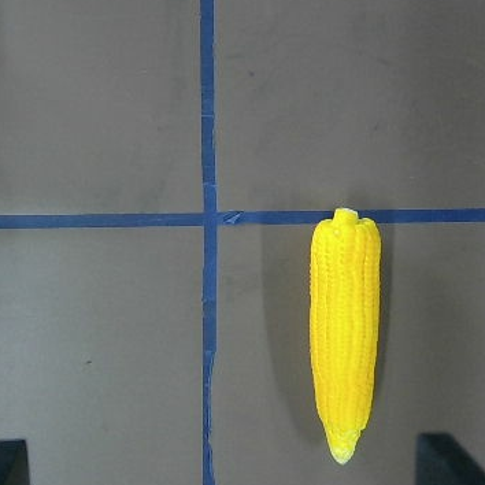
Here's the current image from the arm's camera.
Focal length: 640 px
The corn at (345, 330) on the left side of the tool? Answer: Nope
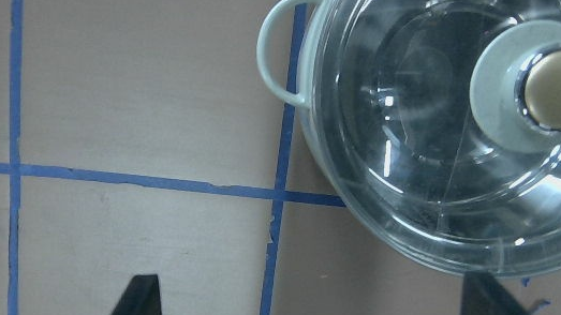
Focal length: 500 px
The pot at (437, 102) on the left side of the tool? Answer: Nope
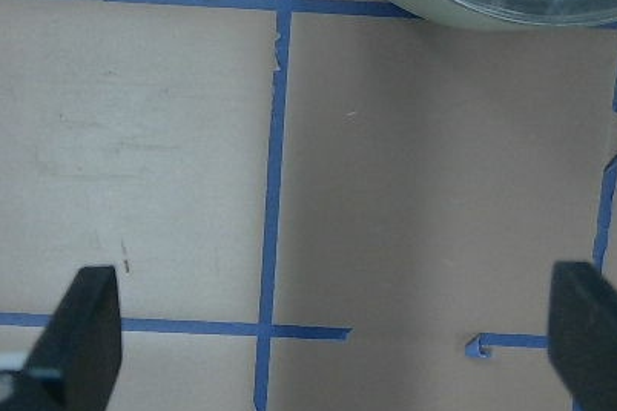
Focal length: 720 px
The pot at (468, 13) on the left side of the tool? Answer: Nope
